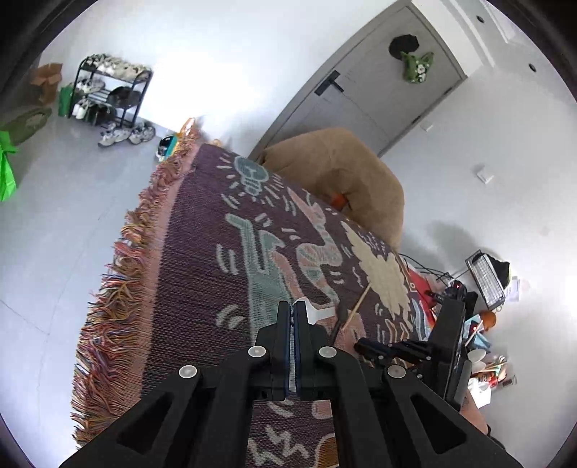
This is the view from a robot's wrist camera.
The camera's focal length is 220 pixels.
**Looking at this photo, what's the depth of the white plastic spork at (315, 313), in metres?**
About 0.29 metres

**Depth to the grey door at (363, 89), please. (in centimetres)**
About 123 centimetres

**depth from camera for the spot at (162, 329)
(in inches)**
About 6 inches

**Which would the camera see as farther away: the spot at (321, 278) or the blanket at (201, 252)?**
The spot at (321, 278)

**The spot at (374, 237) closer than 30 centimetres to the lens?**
No

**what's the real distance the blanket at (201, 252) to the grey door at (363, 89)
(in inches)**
About 65 inches

